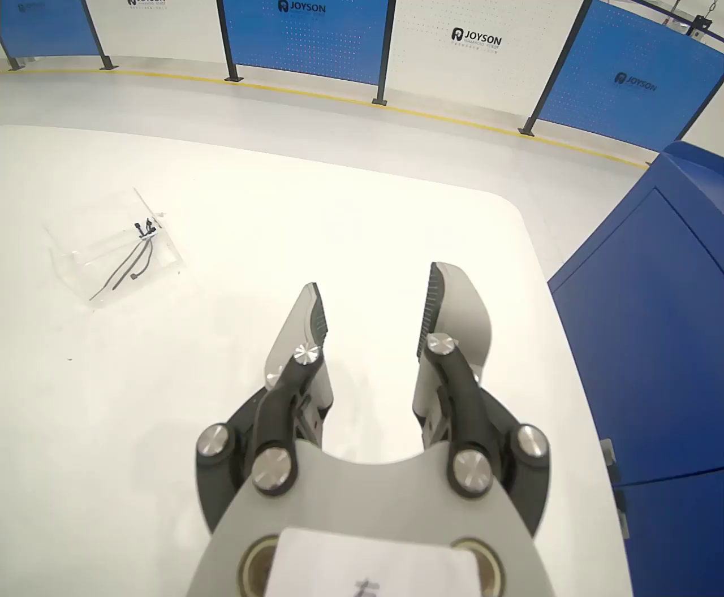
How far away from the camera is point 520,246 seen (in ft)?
1.173

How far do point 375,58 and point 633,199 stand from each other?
279.9 centimetres

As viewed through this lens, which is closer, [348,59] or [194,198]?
[194,198]

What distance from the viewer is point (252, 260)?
0.292 metres

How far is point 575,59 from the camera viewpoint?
1999 mm

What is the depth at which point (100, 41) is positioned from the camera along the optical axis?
2.324 m

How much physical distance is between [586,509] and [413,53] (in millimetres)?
3023

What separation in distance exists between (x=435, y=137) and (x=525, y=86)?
37.16 inches

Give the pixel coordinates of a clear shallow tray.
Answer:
[116, 258]

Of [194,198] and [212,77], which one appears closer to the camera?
[194,198]

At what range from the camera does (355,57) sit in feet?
7.673

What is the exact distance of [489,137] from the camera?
2389mm

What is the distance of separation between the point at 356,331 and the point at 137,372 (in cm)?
18.4

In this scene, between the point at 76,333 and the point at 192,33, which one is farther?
the point at 192,33

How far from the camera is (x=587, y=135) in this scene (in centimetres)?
245.7

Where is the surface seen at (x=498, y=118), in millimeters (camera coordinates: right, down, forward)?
(1281, -1617, 2540)

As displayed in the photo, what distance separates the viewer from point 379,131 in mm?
2215

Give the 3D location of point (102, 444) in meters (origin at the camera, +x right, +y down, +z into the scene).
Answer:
(-0.185, 0.111, 0.169)
